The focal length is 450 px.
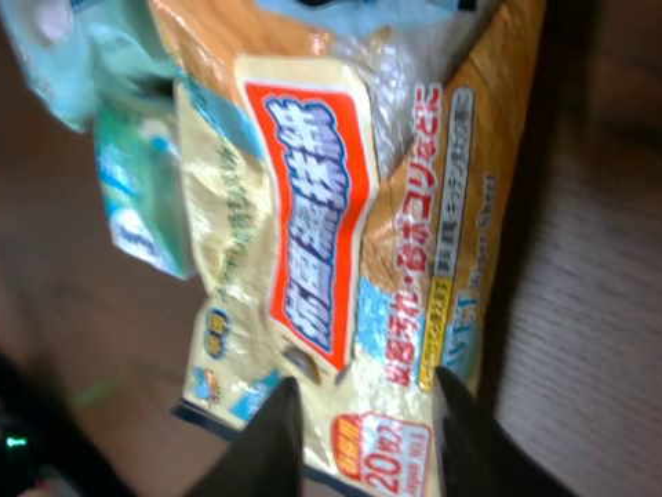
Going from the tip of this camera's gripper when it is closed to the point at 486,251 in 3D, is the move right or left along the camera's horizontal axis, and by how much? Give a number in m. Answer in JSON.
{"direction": "right", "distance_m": 0.034}

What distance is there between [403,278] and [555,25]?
75mm

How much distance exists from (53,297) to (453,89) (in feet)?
1.235

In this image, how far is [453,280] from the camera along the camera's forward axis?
0.350 ft

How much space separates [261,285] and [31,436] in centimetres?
44.4

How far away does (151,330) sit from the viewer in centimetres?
28.8

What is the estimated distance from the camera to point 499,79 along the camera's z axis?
0.091 meters

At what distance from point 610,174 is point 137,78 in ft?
0.571

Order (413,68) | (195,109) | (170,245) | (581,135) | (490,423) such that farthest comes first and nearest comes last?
1. (170,245)
2. (195,109)
3. (581,135)
4. (413,68)
5. (490,423)

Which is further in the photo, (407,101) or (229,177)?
(229,177)

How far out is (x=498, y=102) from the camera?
93mm

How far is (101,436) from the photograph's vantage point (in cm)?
40.7

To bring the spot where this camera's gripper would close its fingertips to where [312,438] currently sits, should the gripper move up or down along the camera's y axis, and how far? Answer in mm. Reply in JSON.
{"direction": "down", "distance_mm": 30}

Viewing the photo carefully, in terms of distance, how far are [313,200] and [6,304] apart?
0.446 meters

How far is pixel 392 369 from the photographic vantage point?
0.122 metres

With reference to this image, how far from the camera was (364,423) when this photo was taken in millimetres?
135

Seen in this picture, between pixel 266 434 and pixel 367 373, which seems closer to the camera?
pixel 266 434

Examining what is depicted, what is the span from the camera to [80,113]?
0.722 feet

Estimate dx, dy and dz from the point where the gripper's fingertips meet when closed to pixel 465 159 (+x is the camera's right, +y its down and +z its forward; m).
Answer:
(0.024, -0.054, 0.001)

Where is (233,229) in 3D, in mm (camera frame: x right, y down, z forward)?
(-34, -7, 162)

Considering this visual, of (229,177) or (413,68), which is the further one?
(229,177)

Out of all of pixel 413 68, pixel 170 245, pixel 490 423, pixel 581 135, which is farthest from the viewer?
pixel 170 245

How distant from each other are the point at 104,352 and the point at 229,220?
241mm

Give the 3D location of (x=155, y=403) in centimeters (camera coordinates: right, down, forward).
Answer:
(-12.3, 10.9, 31.9)

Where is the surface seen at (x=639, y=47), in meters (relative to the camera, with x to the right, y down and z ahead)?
(0.073, -0.048, 0.102)

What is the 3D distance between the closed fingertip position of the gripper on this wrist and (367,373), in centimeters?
3.3

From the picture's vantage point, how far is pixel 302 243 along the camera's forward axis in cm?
13.4
